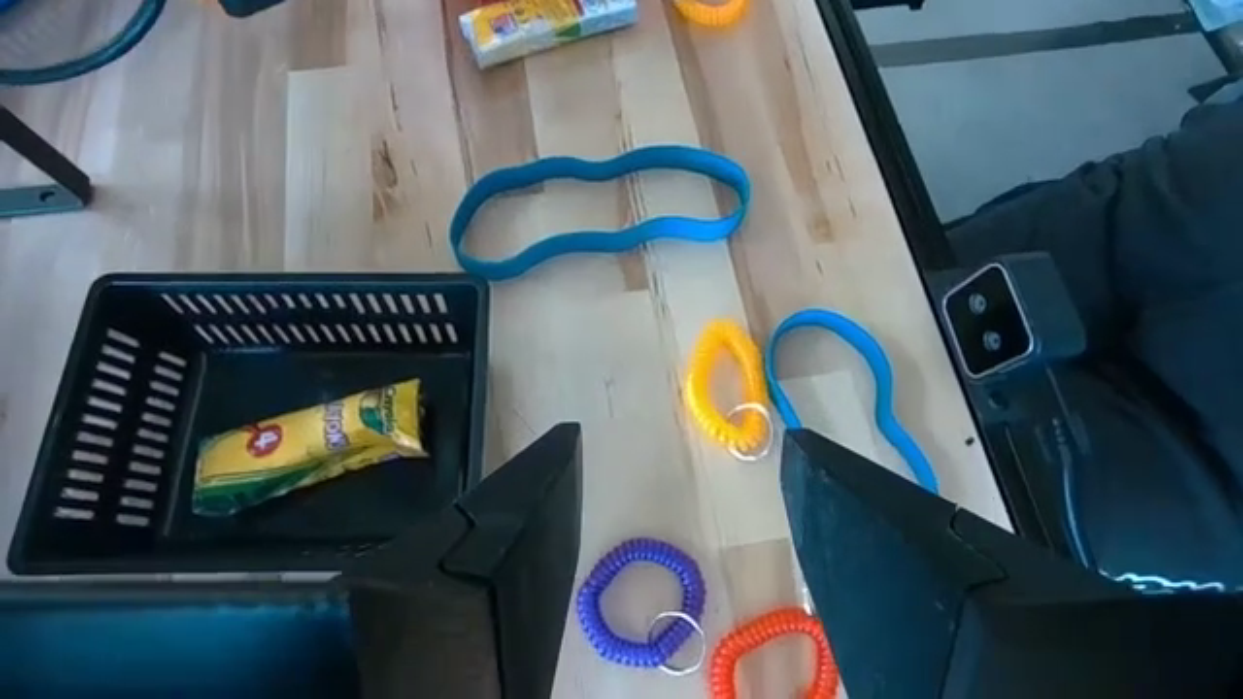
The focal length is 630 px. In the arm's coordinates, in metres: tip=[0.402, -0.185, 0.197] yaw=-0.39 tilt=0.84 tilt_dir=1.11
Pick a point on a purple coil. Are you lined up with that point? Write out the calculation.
Purple coil: pixel (632, 653)
Where the gripper would land if lowered straight down: (618, 596)
Gap right in the image ≈ 0.006 m
Gap up in the image ≈ -0.022 m
Image right, in the arm's axes = (cos(yaw), sin(yaw)) = (cos(-0.39), sin(-0.39)) = (0.925, -0.380)
Image up, in the arm's axes = (-sin(yaw), cos(yaw)) = (0.380, 0.925)
Move = gap right * image right + gap up * image up = 0.006 * (0.925, -0.380) + (-0.022) * (0.380, 0.925) = (-0.003, -0.023) m
New position = tip + move = (0.402, -0.185) + (-0.003, -0.023) = (0.399, -0.208) m
Length of the move = sqrt((-0.003)^2 + (-0.023)^2) = 0.023 m
Lined up (within 0.02 m)? 0.023 >= 0.02, so no
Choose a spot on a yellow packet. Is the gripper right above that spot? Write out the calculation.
Yellow packet: pixel (300, 447)
Where the gripper would land if lowered straight down: (618, 596)
Gap right in the image ≈ -0.130 m
Gap up in the image ≈ 0.049 m
Image right, in the arm's axes = (cos(yaw), sin(yaw)) = (cos(-0.39), sin(-0.39)) = (0.925, -0.380)
Image up, in the arm's axes = (-sin(yaw), cos(yaw)) = (0.380, 0.925)
Move = gap right * image right + gap up * image up = -0.130 * (0.925, -0.380) + 0.049 * (0.380, 0.925) = (-0.102, 0.095) m
New position = tip + move = (0.402, -0.185) + (-0.102, 0.095) = (0.300, -0.090) m
Length of the move = sqrt((-0.102)^2 + 0.095^2) = 0.139 m
Lined up (within 0.02 m)? 0.139 >= 0.02, so no
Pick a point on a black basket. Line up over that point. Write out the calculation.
Black basket: pixel (208, 352)
Where the gripper would land if lowered straight down: (618, 596)
Gap right in the image ≈ -0.189 m
Gap up in the image ≈ 0.101 m
Image right, in the arm's axes = (cos(yaw), sin(yaw)) = (cos(-0.39), sin(-0.39)) = (0.925, -0.380)
Image up, in the arm's axes = (-sin(yaw), cos(yaw)) = (0.380, 0.925)
Move = gap right * image right + gap up * image up = -0.189 * (0.925, -0.380) + 0.101 * (0.380, 0.925) = (-0.136, 0.165) m
New position = tip + move = (0.402, -0.185) + (-0.136, 0.165) = (0.266, -0.020) m
Length of the move = sqrt((-0.136)^2 + 0.165^2) = 0.214 m
Lined up already (within 0.02 m)? 0.214 >= 0.02, so no
